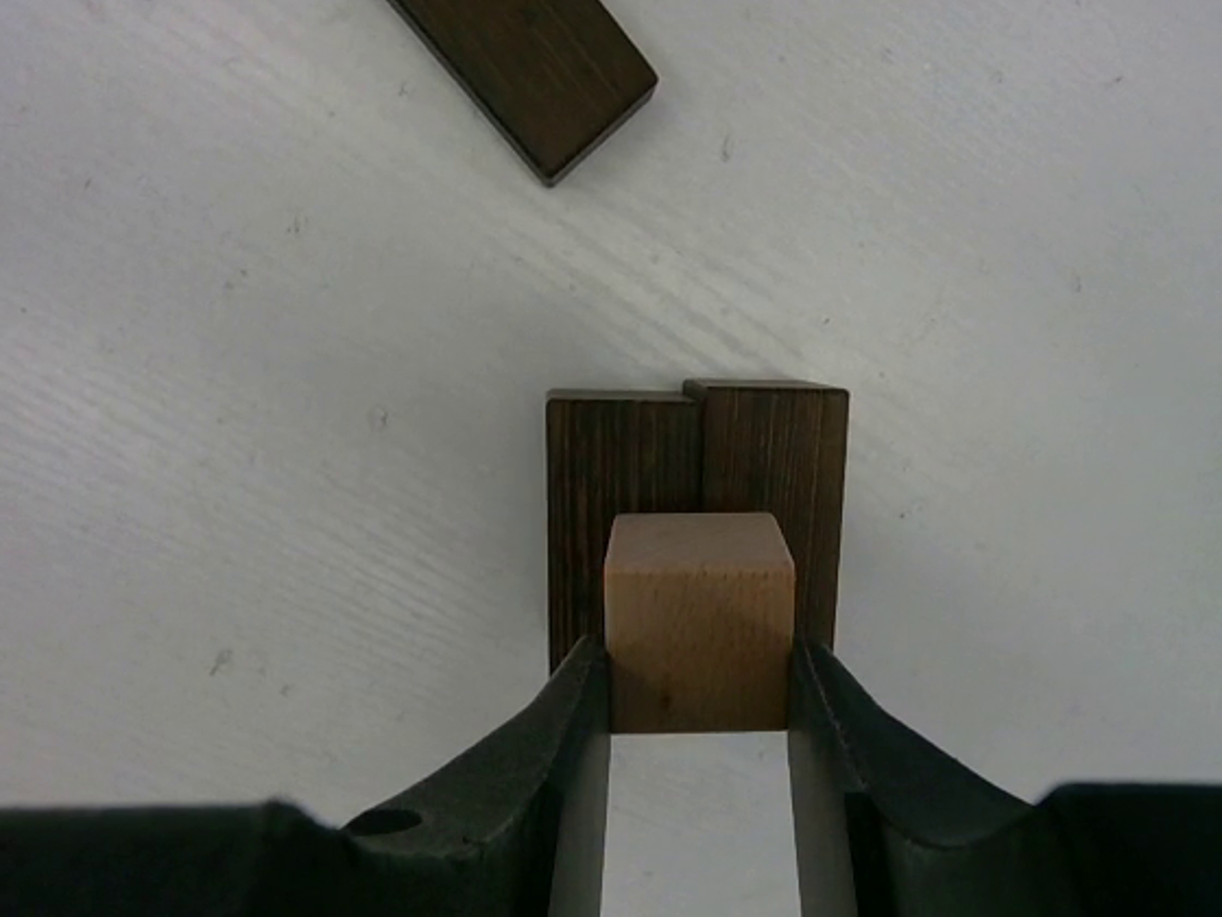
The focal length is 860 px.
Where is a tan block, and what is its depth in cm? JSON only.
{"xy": [701, 584], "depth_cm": 13.1}
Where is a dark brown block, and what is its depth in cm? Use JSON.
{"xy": [550, 66], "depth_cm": 16.0}
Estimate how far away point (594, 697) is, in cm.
12.1
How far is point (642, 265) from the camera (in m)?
0.185
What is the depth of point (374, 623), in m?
0.192
